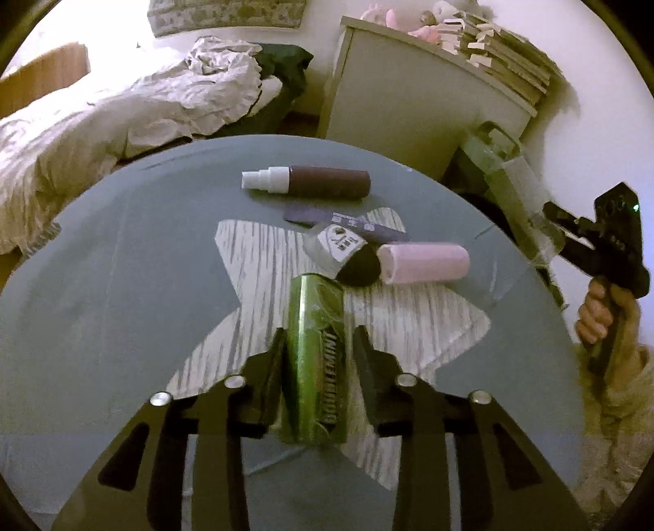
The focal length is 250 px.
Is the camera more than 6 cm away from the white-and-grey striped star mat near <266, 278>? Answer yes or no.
yes

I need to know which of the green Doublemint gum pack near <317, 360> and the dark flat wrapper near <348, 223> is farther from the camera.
the dark flat wrapper

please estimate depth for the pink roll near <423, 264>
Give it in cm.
15 cm

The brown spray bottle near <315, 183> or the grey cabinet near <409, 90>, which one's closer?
the brown spray bottle

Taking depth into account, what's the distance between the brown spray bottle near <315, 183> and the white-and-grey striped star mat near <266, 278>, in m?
0.09 m

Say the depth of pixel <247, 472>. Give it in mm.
83 mm

